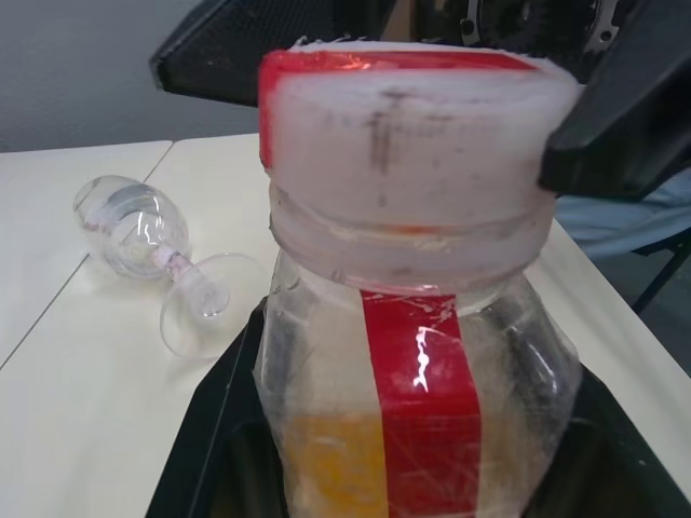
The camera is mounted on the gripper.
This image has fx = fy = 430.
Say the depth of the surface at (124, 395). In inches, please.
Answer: ~9.3 in
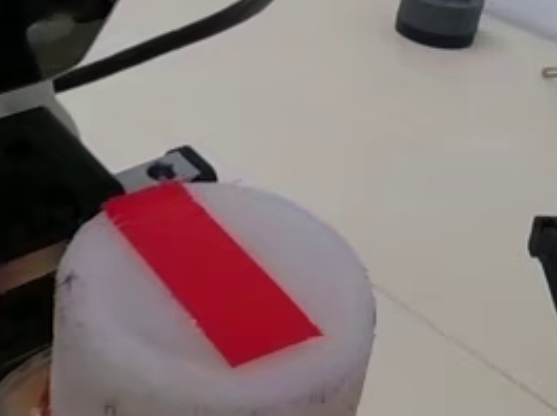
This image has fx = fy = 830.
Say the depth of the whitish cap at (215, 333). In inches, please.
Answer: ~3.8 in
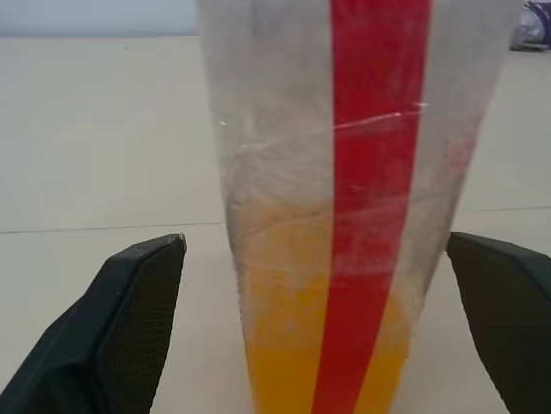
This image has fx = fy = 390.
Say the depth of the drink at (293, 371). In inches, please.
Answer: ~3.3 in
